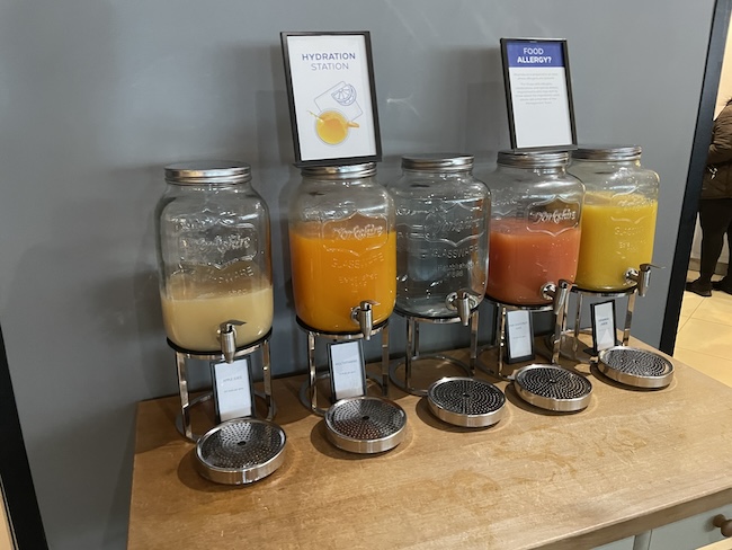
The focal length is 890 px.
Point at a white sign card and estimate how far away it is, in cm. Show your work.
Location: (331, 97)
Edge pixels: (320, 33), (342, 163)
Apparent size = sqrt((342 - 320)^2 + (163 - 33)^2) = 132 px
True size ≈ 22.5 cm
Depth = focal length * true size / apparent size = 890 * 22.5 / 132 = 151.7 cm
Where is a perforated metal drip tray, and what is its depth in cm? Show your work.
Location: (240, 451)
Edge pixels: (196, 462), (285, 440)
Apparent size = sqrt((285 - 196)^2 + (462 - 440)^2) = 92 px
True size ≈ 14.5 cm
Depth = focal length * true size / apparent size = 890 * 14.5 / 92 = 140.3 cm
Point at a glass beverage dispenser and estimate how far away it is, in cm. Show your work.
Location: (346, 295)
Edge pixels: (335, 167), (359, 451)
Apparent size = sqrt((359 - 335)^2 + (451 - 167)^2) = 285 px
True size ≈ 47.0 cm
Depth = focal length * true size / apparent size = 890 * 47.0 / 285 = 146.8 cm
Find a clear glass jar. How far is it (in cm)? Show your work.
Location: (214, 256)
Edge pixels: (207, 161), (219, 348)
Apparent size = sqrt((219 - 207)^2 + (348 - 161)^2) = 187 px
True size ≈ 29.9 cm
Depth = focal length * true size / apparent size = 890 * 29.9 / 187 = 142.3 cm
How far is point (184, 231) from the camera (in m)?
1.419
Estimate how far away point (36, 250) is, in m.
1.486
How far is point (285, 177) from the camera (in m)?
1.591
